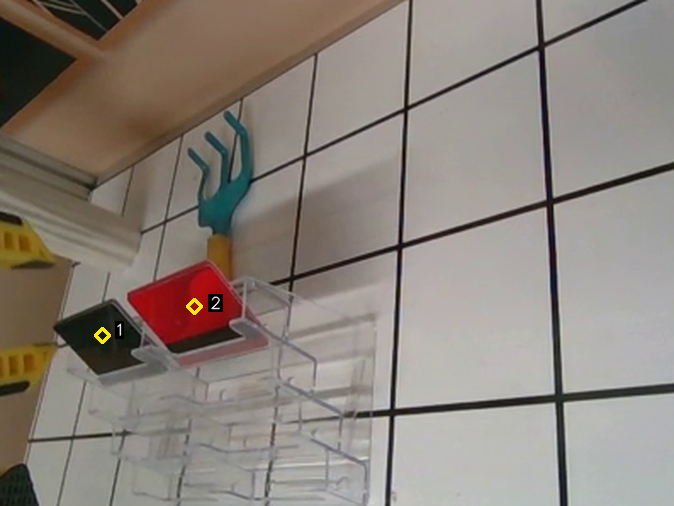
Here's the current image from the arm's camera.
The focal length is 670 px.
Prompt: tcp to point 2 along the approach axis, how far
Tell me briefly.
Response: Looks like 246 millimeters.

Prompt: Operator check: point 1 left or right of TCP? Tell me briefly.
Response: Left!

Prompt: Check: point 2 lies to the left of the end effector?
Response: Yes.

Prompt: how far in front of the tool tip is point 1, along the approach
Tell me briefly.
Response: 290 millimeters along the approach axis.

